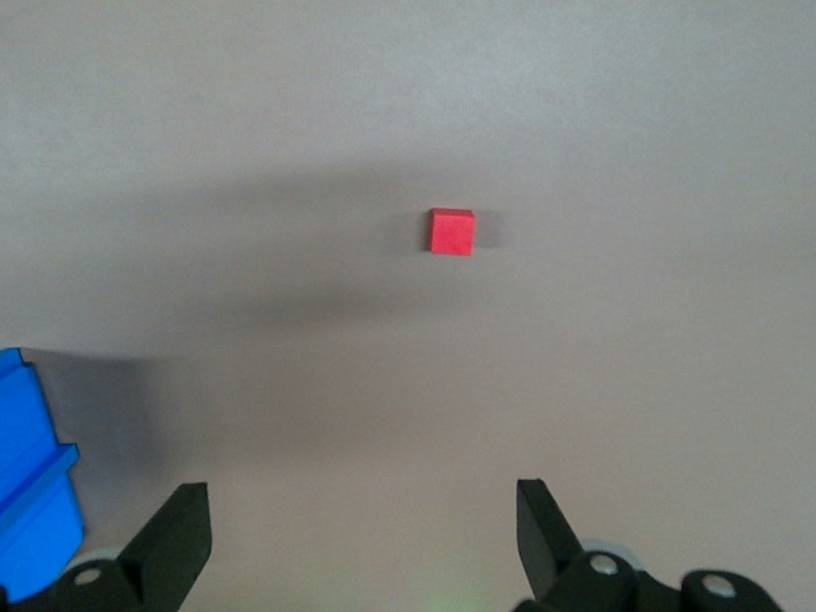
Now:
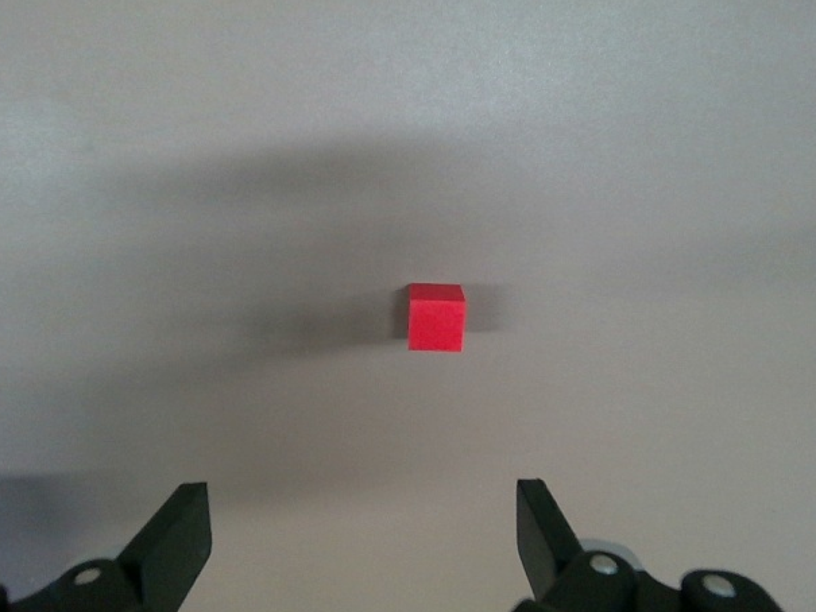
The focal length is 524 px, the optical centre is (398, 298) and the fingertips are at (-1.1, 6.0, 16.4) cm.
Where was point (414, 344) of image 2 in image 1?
[435, 248]
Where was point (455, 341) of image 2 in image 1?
[467, 246]
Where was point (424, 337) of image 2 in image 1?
[442, 242]
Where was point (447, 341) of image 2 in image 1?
[460, 246]
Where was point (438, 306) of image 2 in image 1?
[452, 218]
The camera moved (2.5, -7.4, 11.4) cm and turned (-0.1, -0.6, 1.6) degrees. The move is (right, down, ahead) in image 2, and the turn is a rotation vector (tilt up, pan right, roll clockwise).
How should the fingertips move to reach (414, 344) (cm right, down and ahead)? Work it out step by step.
In image 1: (435, 248)
Lens distortion: small
With the camera's turn undone = (435, 248) rotated by (0.1, 0.6, -1.6) degrees = (439, 246)
Disparity in y = 246 − 344 = -98 px
Pixels from centre = 246 − 298 = -52 px
Depth = (focal length × move down − pixels from centre × move ahead) / disparity = (524 × (-7.4) − (-52) × 11.4) / (-98) = (-3877.6 − (-592.8)) / (-98) = -3284.8 / (-98) = 33.5 cm
Right of the camera = (x − centre x) × depth / focal length = (414 − 398) × 33.5 / 524 = 1.0 cm
Down from the camera = (y − centre y) × depth / focal length = (344 − 298) × 33.5 / 524 = 2.9 cm
Offset = (right, down, depth) − fingertips = (1.0, 2.9, 33.5) − (-1.1, 6.0, 16.4) = (2.1, -3.1, 17.1) cm
If I closed now, would that point be between the fingertips? no
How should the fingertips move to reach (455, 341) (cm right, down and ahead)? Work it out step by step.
In image 1: (467, 246)
Lens distortion: small
With the camera's turn undone = (467, 246) rotated by (0.1, 0.6, -1.6) degrees = (471, 243)
Disparity in y = 243 − 341 = -98 px
Pixels from centre = 243 − 298 = -55 px
Depth = (focal length × move down − pixels from centre × move ahead) / disparity = (524 × (-7.4) − (-55) × 11.4) / (-98) = (-3877.6 − (-627)) / (-98) = -3250.6 / (-98) = 33.2 cm
Right of the camera = (x − centre x) × depth / focal length = (455 − 398) × 33.2 / 524 = 3.6 cm
Down from the camera = (y − centre y) × depth / focal length = (341 − 298) × 33.2 / 524 = 2.7 cm
Offset = (right, down, depth) − fingertips = (3.6, 2.7, 33.2) − (-1.1, 6.0, 16.4) = (4.7, -3.3, 16.8) cm
If I closed now, would that point be between the fingertips? no
